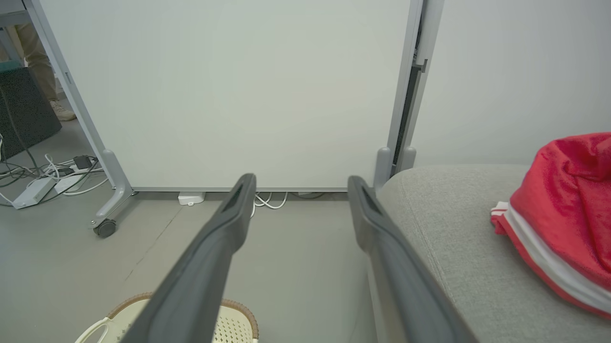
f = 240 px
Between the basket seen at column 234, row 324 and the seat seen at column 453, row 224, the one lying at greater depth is the basket.
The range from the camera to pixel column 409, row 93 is 65 cm.
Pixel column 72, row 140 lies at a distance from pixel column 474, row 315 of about 216 cm.
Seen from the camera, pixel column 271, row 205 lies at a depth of 88 cm.
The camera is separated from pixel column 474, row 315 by 22 cm.
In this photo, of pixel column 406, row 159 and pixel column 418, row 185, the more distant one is pixel column 406, row 159.
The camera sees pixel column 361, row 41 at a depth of 58 cm.
